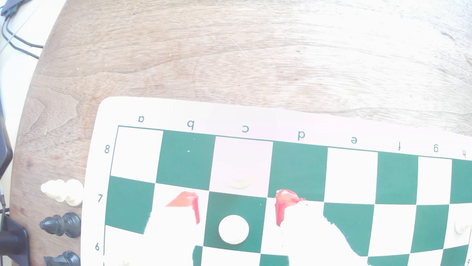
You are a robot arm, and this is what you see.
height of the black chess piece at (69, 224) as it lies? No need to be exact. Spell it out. Four centimetres.
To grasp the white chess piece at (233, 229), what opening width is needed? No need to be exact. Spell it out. Two centimetres.
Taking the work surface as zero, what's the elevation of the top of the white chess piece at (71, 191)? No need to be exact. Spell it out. Four centimetres.
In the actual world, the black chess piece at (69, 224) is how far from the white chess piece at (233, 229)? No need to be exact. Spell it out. Twelve centimetres.
